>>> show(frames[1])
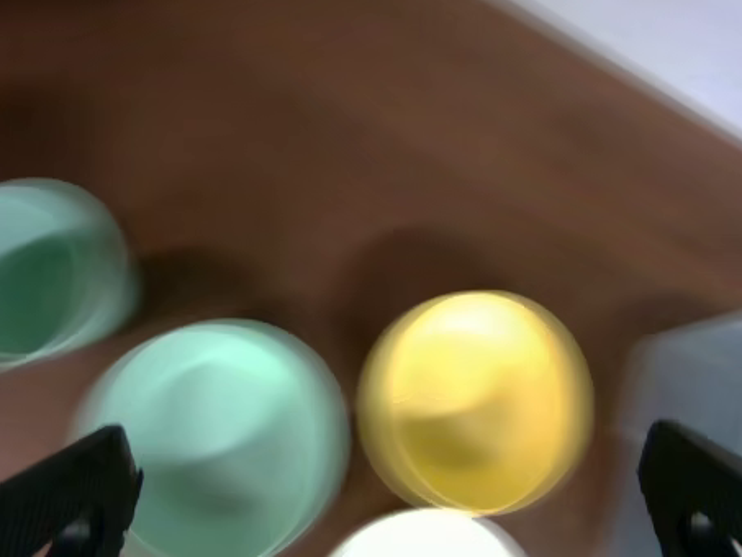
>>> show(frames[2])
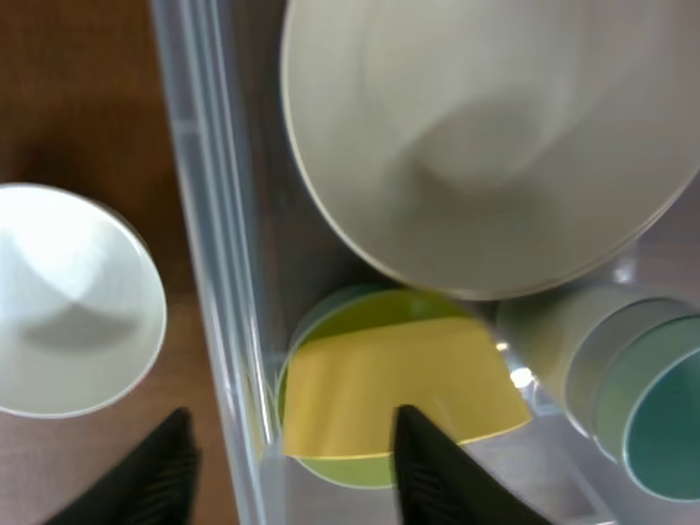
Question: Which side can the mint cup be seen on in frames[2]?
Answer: right

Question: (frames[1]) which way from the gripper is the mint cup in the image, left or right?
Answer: left

